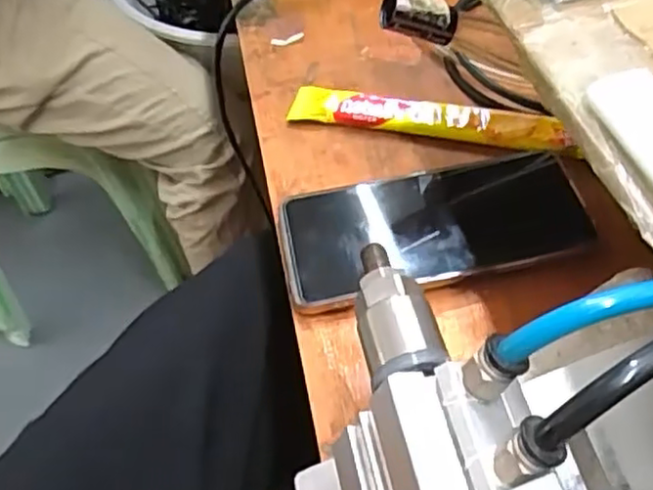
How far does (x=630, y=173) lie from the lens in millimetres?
202

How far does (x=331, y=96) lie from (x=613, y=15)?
8.07 inches

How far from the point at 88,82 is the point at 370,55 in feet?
1.44

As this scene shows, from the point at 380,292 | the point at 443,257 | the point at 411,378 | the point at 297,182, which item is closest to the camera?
the point at 411,378

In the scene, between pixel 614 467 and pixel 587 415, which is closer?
pixel 587 415

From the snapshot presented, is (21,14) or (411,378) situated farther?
(21,14)

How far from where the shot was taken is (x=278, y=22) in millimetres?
513

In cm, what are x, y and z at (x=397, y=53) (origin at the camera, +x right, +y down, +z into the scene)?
(5.2, -13.7, 47.9)

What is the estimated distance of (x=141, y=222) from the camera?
3.566 ft

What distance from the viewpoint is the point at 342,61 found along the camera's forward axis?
1.592 feet

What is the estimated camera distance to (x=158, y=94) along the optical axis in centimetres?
81.0

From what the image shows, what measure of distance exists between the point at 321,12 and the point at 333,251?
238 mm

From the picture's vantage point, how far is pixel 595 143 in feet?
0.70

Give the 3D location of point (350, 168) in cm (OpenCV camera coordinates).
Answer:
(1.6, -4.6, 40.7)

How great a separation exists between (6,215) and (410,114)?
4.254 ft

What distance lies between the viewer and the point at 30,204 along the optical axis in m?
1.48

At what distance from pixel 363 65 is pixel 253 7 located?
106mm

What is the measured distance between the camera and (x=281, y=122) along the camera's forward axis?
17.38 inches

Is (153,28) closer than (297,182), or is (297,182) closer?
(297,182)

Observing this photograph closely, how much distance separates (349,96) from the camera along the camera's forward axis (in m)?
0.43

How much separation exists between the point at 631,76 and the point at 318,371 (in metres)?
0.19

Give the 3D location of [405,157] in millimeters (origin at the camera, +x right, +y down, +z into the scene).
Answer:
(49, -54, 412)

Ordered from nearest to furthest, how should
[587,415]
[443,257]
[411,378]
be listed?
[587,415], [411,378], [443,257]
